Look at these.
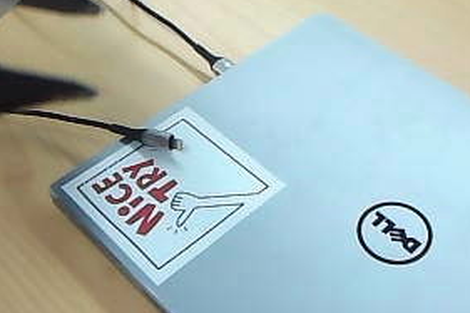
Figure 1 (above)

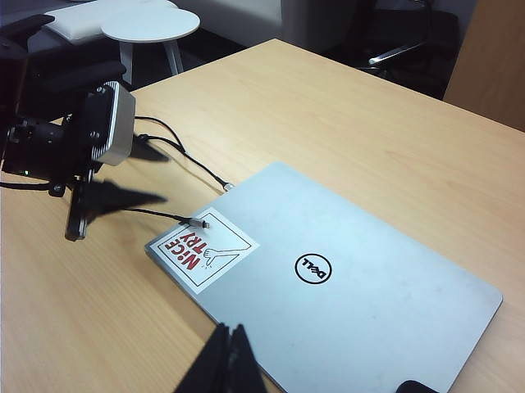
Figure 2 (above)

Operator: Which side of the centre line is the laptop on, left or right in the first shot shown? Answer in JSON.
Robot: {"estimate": "right"}
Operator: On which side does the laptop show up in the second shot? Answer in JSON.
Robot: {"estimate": "right"}
